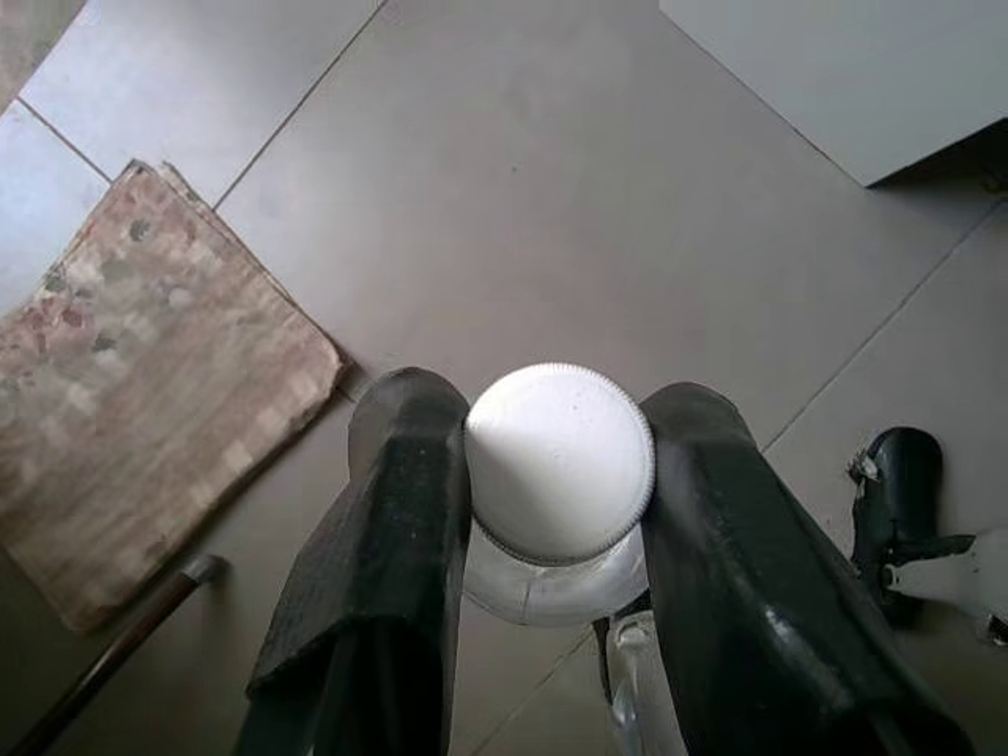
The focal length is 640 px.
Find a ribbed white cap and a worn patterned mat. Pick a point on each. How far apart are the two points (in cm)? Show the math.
Ribbed white cap: at (558, 459), depth ≈ 8.4 cm
Worn patterned mat: at (142, 394), depth ≈ 67.8 cm
Difference in the image plane ≈ 39.8 cm
Depth difference = 67.8 − 8.4 = 59.4 cm
Straight-line distance = √(difference in the image plane² + depth difference²) = √(39.8² + 59.4²) = 71.5 cm
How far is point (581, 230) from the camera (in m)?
0.64
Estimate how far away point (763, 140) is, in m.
0.63
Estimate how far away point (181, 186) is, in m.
0.67
